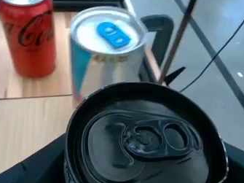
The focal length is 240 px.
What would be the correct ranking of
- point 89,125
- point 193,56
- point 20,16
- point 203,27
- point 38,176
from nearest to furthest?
point 38,176 < point 89,125 < point 20,16 < point 193,56 < point 203,27

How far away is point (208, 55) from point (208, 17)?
556mm

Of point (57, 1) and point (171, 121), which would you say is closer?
point (171, 121)

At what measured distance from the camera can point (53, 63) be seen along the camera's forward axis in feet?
1.16

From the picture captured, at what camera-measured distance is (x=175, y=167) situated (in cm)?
7.8

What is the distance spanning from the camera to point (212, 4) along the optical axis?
7.731ft

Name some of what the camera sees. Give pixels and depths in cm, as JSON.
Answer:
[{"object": "task can", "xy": [143, 150], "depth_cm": 8.0}]

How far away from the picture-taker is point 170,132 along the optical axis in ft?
0.29

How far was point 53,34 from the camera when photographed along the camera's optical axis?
0.32 meters

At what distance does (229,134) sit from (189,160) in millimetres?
1434

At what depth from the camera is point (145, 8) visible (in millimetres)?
2142

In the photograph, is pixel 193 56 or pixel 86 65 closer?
pixel 86 65

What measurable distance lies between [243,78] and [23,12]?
172.4 cm

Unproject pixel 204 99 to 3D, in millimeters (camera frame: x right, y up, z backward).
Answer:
(524, -53, -1517)

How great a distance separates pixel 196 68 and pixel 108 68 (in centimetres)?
164.6

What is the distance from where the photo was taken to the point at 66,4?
475 millimetres

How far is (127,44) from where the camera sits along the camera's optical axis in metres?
0.16

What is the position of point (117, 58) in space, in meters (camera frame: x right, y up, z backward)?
(-0.003, 0.020, -0.149)
